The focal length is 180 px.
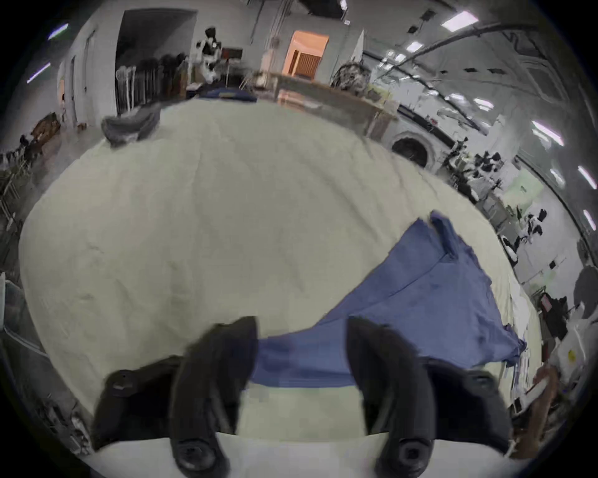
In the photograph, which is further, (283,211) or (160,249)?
(283,211)

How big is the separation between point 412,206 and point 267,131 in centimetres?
44.6

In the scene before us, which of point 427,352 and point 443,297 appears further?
point 443,297

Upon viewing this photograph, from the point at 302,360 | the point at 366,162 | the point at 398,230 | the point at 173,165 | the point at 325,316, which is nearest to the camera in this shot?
the point at 302,360

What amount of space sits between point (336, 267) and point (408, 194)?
389mm

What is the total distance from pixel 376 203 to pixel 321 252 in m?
0.20

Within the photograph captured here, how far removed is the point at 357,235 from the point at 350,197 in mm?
98

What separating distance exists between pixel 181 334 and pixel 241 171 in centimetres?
26.9

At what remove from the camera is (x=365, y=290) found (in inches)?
8.97

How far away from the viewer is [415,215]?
39.0 cm

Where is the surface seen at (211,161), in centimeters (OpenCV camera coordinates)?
(-16.7, -14.8, 28.9)

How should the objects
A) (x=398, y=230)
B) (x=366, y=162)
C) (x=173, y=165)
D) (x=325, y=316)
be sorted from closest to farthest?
(x=325, y=316) → (x=173, y=165) → (x=398, y=230) → (x=366, y=162)

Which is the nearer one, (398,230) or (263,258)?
(263,258)

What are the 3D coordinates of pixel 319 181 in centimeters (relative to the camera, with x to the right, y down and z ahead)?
(4.0, -11.7, 34.2)

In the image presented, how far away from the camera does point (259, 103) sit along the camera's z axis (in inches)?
24.99

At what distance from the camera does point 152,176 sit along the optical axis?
229mm

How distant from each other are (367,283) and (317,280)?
3.03 inches

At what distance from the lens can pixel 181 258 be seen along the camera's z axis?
0.587 feet

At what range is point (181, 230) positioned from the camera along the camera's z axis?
0.646 ft

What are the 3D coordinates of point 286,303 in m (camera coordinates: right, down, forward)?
(-0.014, 0.071, 0.189)

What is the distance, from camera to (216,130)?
1.208 feet

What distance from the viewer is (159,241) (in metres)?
0.18

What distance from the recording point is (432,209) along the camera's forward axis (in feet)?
1.48
